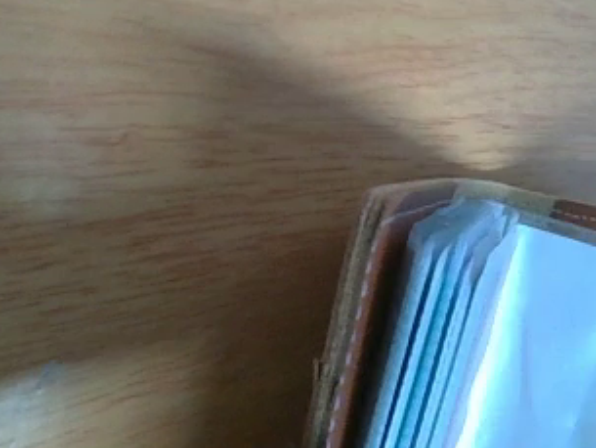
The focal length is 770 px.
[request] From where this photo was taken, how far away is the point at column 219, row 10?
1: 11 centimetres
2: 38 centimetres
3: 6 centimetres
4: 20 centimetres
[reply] 1
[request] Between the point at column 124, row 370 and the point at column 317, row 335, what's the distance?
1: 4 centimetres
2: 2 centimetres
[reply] 1
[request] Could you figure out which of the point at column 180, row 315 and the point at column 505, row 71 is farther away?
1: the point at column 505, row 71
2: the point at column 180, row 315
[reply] 1
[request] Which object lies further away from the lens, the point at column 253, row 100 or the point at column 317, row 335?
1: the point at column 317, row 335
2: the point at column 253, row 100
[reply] 1
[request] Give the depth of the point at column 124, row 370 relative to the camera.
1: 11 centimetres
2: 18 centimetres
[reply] 1
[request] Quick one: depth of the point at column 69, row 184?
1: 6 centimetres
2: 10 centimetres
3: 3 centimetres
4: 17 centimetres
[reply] 2
